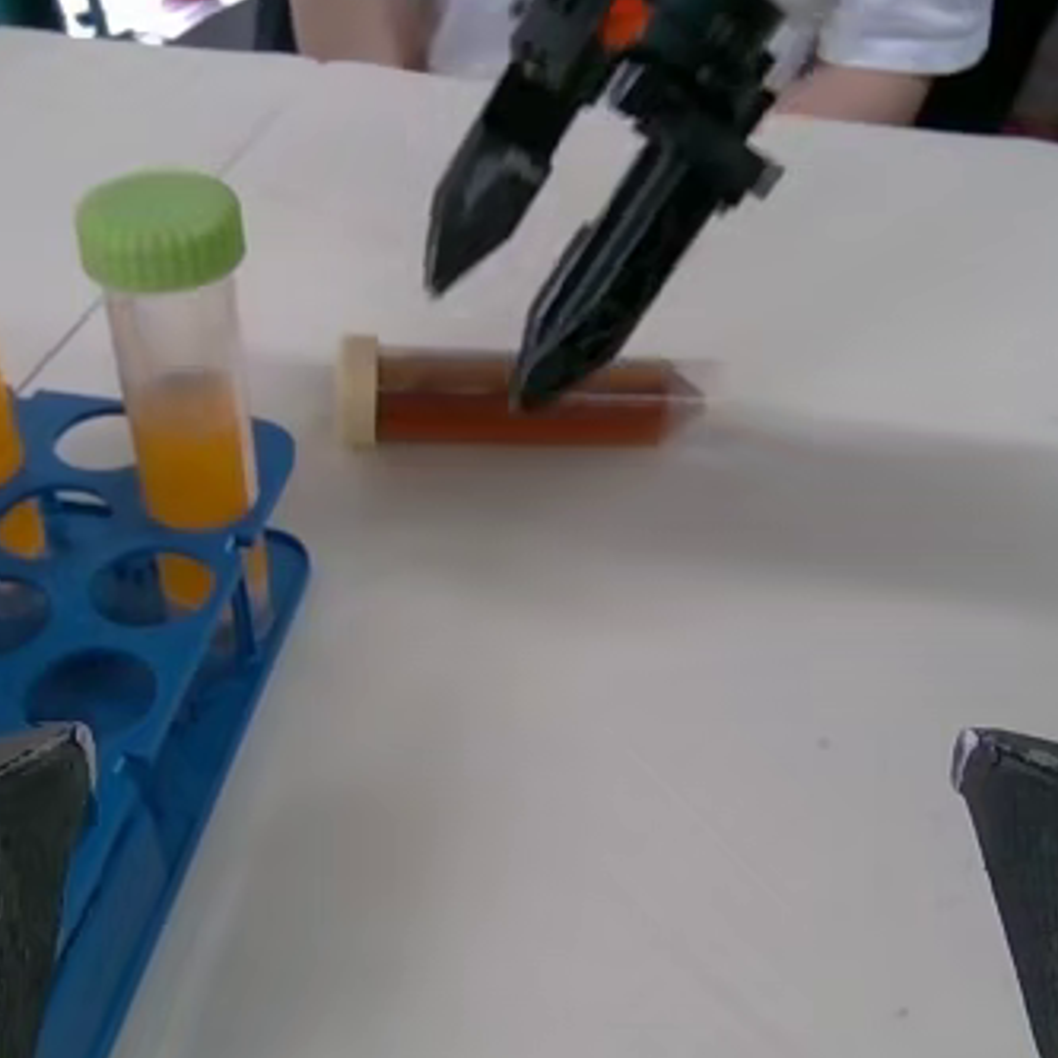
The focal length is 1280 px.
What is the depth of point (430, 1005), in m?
0.262
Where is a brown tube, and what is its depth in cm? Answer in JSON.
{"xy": [395, 395], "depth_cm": 38.3}
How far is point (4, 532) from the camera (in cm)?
31.2
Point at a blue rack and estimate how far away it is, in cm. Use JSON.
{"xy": [7, 640], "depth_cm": 28.3}
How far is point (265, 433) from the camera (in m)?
0.329
